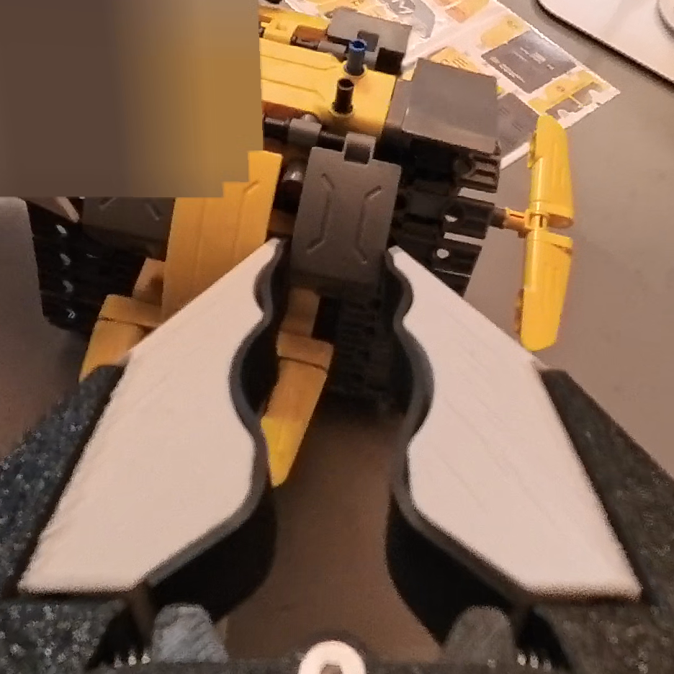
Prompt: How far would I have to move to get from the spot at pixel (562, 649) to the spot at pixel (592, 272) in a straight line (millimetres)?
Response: It's about 262 millimetres.

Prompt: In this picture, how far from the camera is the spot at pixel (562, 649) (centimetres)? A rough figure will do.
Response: Roughly 6 centimetres.

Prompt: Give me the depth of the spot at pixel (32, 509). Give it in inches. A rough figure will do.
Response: Maybe 3 inches.

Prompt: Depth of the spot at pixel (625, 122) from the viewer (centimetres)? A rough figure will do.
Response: Around 35 centimetres.

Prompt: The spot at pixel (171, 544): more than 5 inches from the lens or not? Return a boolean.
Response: False

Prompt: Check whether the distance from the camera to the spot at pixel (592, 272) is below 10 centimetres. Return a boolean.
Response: False

